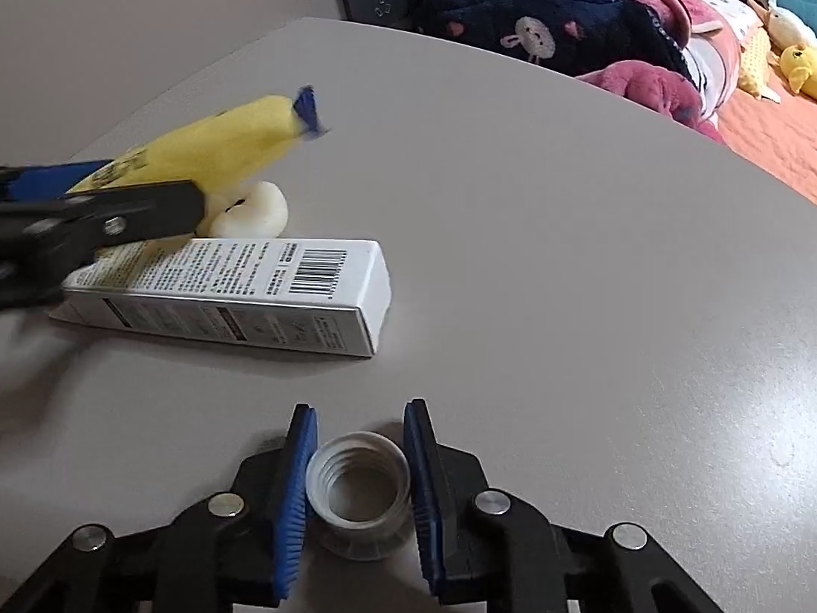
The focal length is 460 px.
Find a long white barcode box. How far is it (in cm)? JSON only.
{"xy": [293, 295], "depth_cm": 13.1}
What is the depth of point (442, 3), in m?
0.381
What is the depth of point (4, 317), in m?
0.202
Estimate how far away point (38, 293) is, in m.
0.093
